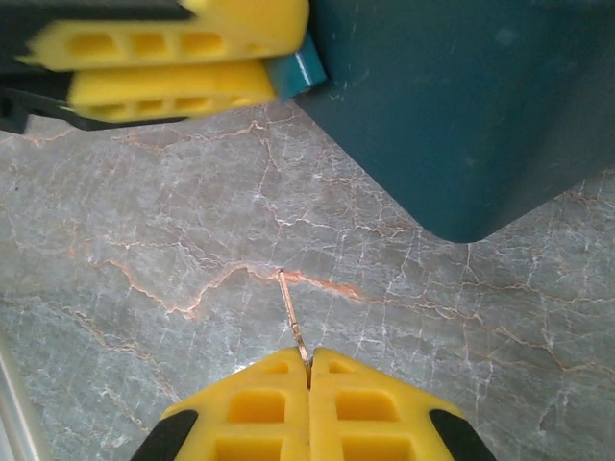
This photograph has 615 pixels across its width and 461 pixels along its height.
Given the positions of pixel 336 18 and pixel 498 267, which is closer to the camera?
pixel 336 18

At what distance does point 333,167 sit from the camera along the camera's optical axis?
0.670ft

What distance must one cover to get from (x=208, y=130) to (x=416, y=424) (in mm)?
243

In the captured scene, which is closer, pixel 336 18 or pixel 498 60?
pixel 498 60

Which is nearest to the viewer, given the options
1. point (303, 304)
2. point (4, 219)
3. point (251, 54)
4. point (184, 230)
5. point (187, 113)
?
point (251, 54)

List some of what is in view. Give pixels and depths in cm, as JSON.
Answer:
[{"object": "padlock", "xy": [293, 73], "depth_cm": 11.3}, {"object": "box", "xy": [462, 106], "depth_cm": 7.7}, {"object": "key", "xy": [291, 312], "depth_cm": 18.3}]

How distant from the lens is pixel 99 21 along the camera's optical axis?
0.072m

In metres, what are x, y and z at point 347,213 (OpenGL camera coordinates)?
(0.018, 0.007, -0.192)

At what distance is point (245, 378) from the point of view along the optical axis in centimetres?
7.6

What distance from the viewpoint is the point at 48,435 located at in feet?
0.776

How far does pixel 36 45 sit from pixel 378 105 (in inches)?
3.07

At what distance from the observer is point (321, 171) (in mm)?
207

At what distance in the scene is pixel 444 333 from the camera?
0.153 meters

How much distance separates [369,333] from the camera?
167mm

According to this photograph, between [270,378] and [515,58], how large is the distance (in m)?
0.075

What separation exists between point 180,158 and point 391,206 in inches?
6.36

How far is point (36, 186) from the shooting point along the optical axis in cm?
35.0

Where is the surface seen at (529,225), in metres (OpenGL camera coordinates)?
(0.089, 0.001, -0.152)
